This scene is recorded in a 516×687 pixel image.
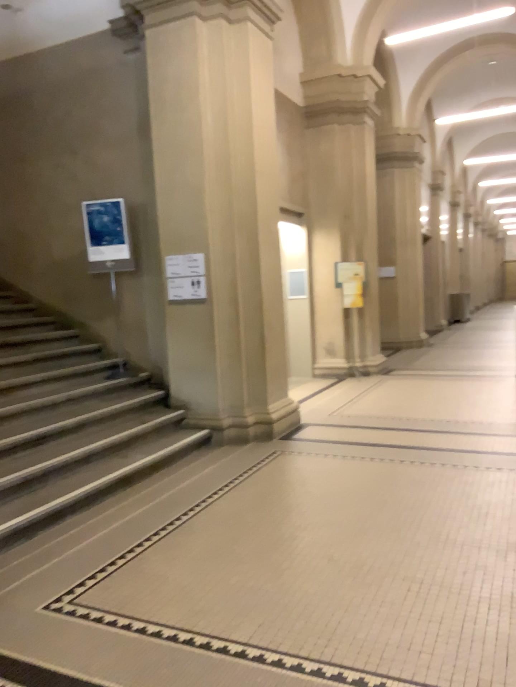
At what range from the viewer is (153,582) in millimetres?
2887

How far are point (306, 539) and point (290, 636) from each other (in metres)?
0.91

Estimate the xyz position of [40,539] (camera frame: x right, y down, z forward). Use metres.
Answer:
(-1.29, 1.16, 3.41)

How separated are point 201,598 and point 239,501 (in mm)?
1220

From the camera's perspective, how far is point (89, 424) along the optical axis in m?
4.86

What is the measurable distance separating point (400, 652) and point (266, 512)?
1550mm

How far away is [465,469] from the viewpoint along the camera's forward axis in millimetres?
4320

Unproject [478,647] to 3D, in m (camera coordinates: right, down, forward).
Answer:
(0.85, 1.19, 2.25)

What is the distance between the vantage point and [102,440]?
15.2 ft

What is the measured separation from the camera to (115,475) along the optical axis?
4.21 meters

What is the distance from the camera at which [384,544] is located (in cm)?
315

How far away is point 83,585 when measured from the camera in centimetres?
289

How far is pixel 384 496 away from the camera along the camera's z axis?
3.86m

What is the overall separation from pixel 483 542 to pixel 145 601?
1807 mm

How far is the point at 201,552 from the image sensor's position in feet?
10.4

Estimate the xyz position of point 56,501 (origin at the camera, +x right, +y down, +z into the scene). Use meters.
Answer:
(-1.31, 1.04, 3.76)
